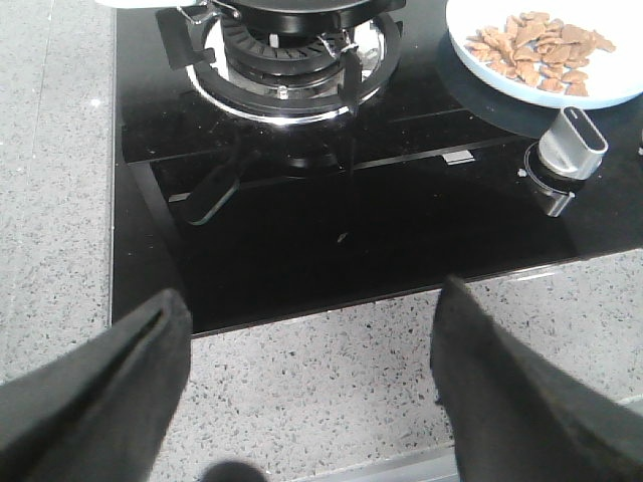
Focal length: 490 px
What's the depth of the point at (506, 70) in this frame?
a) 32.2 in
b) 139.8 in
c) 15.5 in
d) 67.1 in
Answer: c
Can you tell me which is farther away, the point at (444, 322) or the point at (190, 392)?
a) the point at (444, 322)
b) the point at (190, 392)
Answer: b
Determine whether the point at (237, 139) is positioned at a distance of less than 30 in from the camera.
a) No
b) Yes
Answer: b
